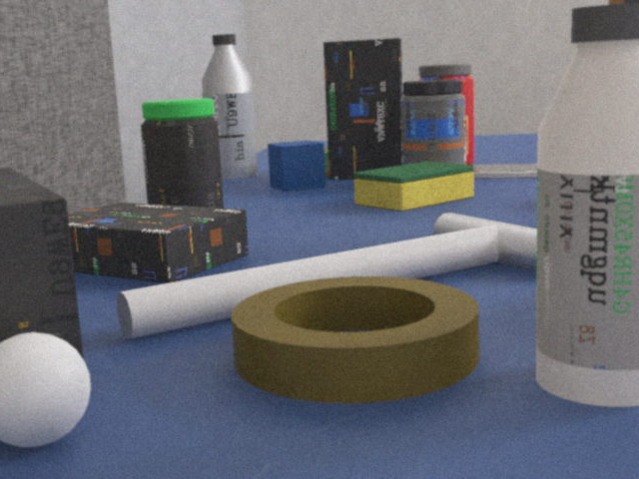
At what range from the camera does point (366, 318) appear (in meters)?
0.431

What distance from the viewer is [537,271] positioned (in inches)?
13.58

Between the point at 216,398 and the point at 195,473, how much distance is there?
0.066 m

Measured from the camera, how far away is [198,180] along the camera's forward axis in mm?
713

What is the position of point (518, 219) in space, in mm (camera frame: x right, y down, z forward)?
(170, -17, 713)

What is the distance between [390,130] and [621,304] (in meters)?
0.685

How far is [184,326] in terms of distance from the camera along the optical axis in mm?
445

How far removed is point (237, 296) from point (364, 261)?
86 millimetres

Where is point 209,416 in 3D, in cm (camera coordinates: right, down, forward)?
(-4.4, 7.1, 33.3)

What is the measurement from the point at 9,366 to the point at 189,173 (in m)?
0.427

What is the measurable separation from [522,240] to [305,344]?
0.777 feet

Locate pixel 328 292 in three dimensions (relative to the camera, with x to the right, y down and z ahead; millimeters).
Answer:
(5, 27, 427)

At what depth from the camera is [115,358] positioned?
40.6cm

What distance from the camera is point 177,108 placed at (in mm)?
699

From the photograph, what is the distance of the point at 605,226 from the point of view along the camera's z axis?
313mm

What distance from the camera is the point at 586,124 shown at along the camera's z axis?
31.0 cm

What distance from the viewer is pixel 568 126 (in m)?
0.315
